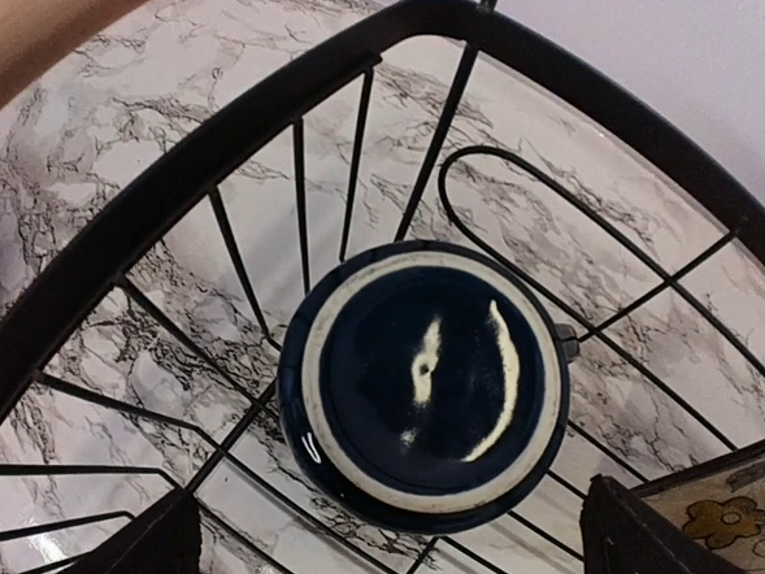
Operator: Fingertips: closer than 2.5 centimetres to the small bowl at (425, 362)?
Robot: no
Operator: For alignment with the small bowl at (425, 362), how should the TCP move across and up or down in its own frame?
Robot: right by 1.0 centimetres / up by 2.1 centimetres
